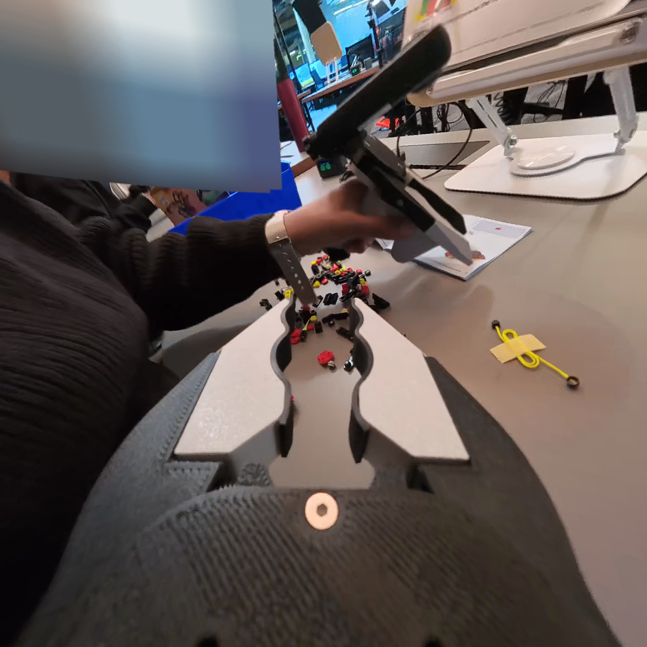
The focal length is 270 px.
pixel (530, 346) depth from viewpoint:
210 millimeters
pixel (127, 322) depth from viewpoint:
249 millimeters
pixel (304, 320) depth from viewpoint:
335 millimeters
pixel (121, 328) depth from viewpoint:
236 millimeters
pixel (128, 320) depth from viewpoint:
252 millimeters
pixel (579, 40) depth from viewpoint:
228 millimeters
